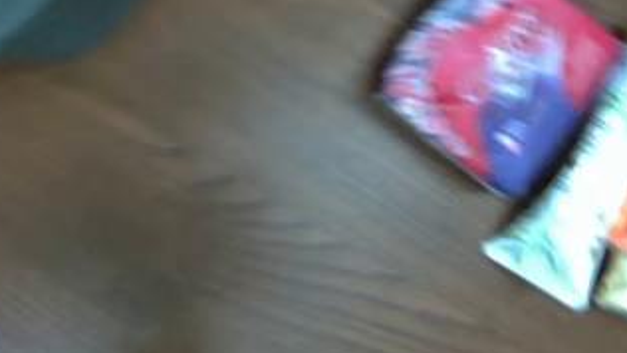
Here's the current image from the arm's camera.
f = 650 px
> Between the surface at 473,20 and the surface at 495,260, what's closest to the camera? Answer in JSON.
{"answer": "surface at 473,20"}
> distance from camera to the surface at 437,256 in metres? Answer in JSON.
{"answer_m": 0.467}
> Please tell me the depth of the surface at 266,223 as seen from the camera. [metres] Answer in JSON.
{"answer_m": 0.452}
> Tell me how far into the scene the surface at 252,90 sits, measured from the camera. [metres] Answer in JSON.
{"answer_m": 0.448}
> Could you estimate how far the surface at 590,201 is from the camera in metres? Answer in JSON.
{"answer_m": 0.428}
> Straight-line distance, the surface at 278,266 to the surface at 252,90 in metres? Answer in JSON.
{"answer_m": 0.124}
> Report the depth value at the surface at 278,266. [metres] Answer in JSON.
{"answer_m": 0.454}
